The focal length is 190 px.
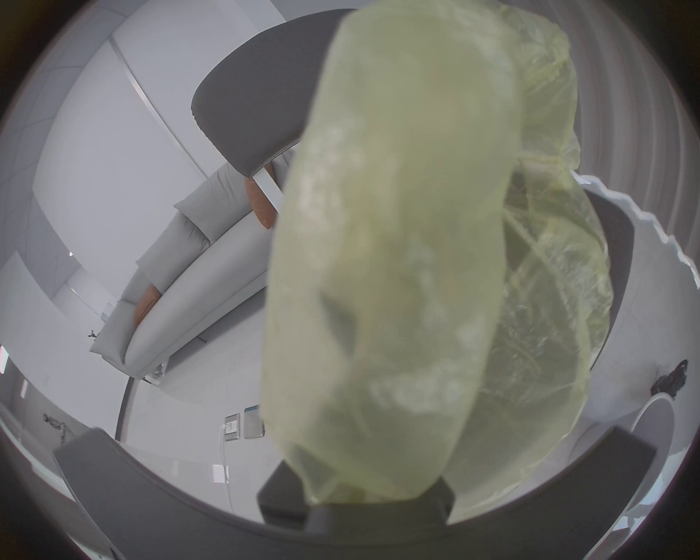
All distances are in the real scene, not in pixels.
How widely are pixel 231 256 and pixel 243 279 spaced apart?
5.15 inches

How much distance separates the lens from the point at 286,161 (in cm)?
70.7

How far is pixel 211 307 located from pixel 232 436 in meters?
0.677

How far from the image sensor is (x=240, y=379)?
0.789 meters

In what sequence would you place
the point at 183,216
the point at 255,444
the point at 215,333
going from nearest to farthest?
1. the point at 255,444
2. the point at 183,216
3. the point at 215,333

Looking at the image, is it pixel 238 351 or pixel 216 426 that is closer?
pixel 216 426

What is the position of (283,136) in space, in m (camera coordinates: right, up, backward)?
(-0.104, 0.223, -0.237)

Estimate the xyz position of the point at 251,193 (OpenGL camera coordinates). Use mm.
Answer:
(-419, 371, -699)

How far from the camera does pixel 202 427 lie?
26.91 inches

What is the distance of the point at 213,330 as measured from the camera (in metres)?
1.196

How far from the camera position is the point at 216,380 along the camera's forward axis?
0.853 m

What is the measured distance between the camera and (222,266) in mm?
834

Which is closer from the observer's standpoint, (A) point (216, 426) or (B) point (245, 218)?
(A) point (216, 426)

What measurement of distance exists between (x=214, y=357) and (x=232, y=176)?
1.122 meters

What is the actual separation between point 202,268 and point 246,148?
3.105 feet

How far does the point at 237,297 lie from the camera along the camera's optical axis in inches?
37.20

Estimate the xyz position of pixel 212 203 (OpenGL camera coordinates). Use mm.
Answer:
(-869, 486, -974)

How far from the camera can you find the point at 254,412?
25.14 inches

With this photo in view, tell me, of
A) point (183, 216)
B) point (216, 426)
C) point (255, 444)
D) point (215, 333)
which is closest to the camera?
point (255, 444)

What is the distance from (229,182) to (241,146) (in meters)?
0.975

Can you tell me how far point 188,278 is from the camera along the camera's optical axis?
92.4cm

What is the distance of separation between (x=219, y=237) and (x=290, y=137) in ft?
3.799
